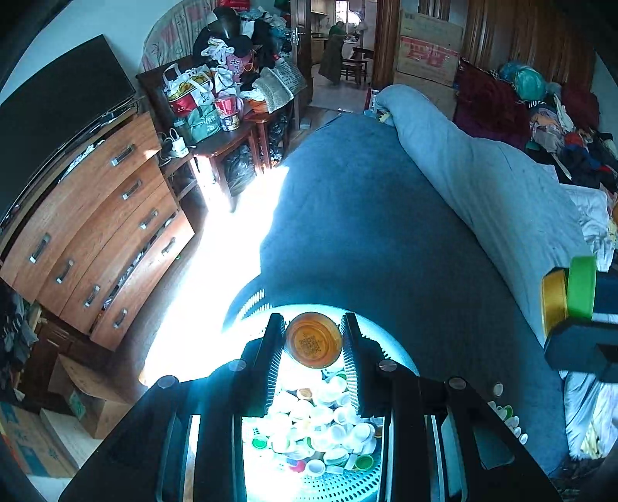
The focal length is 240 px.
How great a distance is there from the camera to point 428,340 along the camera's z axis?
0.44m

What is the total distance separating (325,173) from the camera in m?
0.74

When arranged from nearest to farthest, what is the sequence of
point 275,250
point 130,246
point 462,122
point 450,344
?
point 450,344, point 275,250, point 130,246, point 462,122

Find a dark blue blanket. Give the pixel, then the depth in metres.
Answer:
(367, 232), 0.606 metres

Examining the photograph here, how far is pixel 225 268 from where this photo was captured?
1.771 ft

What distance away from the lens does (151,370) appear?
0.39m

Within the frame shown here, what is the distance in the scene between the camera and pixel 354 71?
307.6 centimetres

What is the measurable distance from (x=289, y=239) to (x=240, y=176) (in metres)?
0.96

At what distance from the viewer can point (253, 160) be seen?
1.40 meters

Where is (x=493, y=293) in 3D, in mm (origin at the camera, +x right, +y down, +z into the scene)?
(506, 91, 503)

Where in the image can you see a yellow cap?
[554, 301]

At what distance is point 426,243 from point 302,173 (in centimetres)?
44.5

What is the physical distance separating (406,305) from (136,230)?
104.9cm

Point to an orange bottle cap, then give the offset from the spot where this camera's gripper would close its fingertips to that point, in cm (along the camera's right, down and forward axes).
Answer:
(314, 340), offset (0.3, 0.3, -2.2)

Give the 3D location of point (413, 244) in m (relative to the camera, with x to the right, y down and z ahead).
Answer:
(0.277, -0.043, 0.589)

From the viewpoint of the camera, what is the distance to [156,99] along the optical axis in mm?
830

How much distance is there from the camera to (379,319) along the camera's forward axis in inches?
18.66

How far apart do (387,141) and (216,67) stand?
3.499 feet

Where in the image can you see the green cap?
(581, 288)

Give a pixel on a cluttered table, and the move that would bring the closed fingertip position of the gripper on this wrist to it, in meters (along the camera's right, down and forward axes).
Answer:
(216, 116), offset (-0.520, -0.846, 0.952)

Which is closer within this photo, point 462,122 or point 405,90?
point 405,90

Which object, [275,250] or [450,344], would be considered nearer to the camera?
[450,344]

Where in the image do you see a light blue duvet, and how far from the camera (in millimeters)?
(483, 182), 642 millimeters
